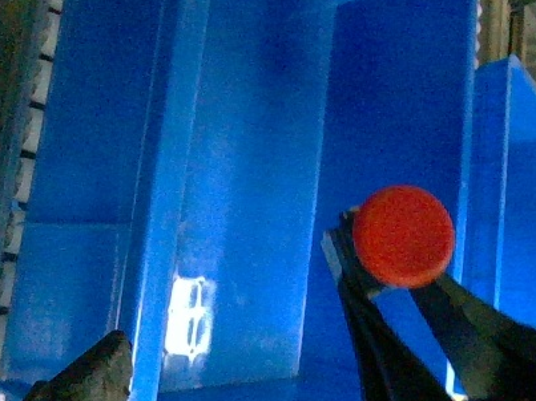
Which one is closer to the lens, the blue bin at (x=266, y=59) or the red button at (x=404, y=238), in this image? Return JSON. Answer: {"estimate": "red button"}
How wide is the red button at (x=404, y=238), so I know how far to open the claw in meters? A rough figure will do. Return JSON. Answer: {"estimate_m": 0.04}
